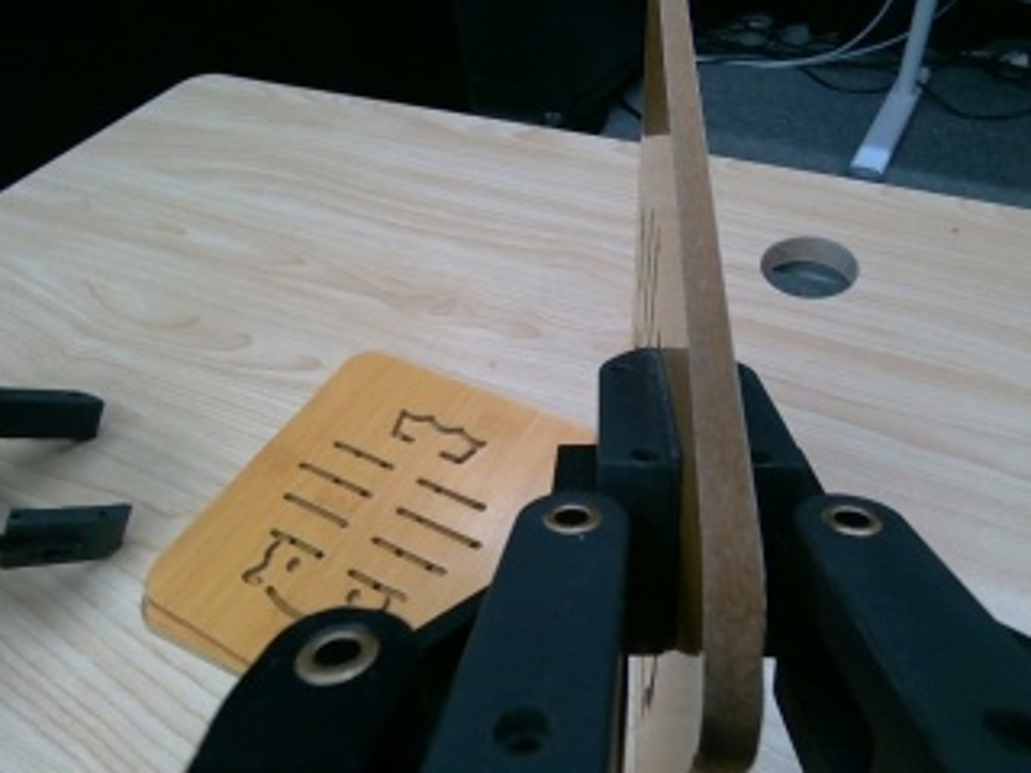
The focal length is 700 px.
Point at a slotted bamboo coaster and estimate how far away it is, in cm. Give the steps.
Pixel: (362, 520)
Edge pixels: (231, 666), (489, 395)
Size in the image = sqrt((489 - 231)^2 + (666 - 395)^2) = 374 px
True size ≈ 14.2 cm
Distance = focal length * true size / size in the image = 700 * 14.2 / 374 = 26.6 cm
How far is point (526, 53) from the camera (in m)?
1.56
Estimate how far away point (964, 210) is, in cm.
38.3
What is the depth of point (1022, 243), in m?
0.36
